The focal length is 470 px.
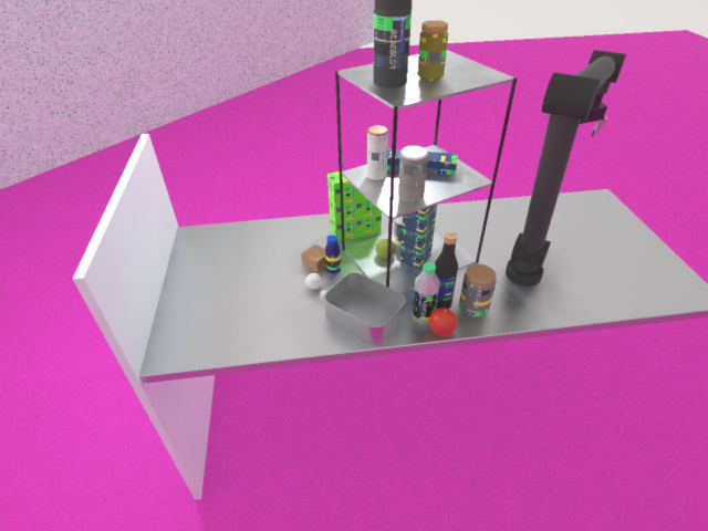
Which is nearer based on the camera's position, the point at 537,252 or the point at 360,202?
the point at 537,252

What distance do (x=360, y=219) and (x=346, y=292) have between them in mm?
271

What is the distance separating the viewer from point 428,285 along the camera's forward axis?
1135 millimetres

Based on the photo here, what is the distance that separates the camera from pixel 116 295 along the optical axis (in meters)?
1.024

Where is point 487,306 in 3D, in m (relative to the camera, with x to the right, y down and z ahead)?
(0.346, 0.108, 1.209)

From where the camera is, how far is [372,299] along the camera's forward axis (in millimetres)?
1284

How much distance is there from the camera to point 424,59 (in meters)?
1.012

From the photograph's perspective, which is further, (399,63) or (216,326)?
(216,326)

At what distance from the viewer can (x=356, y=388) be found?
72.11 inches

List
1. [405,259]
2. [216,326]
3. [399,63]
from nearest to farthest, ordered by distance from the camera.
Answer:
[399,63] < [216,326] < [405,259]

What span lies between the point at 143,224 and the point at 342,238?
556 mm

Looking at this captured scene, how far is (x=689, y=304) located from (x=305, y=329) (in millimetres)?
1033

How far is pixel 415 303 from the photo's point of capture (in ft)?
3.907

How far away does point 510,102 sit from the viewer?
1077 mm

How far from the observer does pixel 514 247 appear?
4.174 ft

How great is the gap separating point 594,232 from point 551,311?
42.6 centimetres

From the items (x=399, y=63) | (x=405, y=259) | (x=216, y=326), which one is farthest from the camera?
(x=405, y=259)

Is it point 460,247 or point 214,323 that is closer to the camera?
point 214,323

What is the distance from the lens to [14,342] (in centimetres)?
203.7

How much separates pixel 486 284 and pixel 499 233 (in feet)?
1.343

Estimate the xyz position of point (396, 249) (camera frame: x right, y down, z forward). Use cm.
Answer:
(13.2, -5.0, 144.2)

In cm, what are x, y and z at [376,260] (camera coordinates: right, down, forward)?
(6.8, -1.5, 140.3)

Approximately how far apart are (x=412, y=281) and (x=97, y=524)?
4.095 ft
